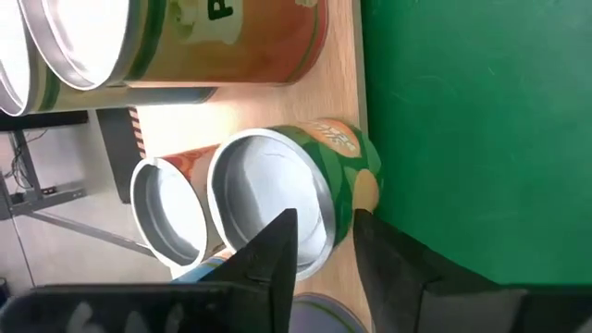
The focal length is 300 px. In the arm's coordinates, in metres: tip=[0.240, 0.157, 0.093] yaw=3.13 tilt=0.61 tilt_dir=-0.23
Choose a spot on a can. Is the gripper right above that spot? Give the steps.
Can: pixel (290, 181)
Where the gripper would land: (328, 219)
Offset right in the image ≈ -0.024 m
Offset up in the image ≈ 0.009 m
Image right, in the arm's axes = (cos(yaw), sin(yaw)) = (cos(3.13), sin(3.13)) = (-1.000, 0.012)
Image up, in the arm's axes = (-sin(yaw), cos(yaw)) = (-0.012, -1.000)
Move = offset right * image right + offset up * image up = -0.024 * (-1.000, 0.012) + 0.009 * (-0.012, -1.000) = (0.024, -0.009) m
Target = tip + move = (0.240, 0.157) + (0.024, -0.009) = (0.264, 0.148) m
Distance to move = sqrt(0.024^2 + (-0.009)^2) = 0.026 m
Lined up (within 0.02 m)? 0.026 >= 0.02, so no
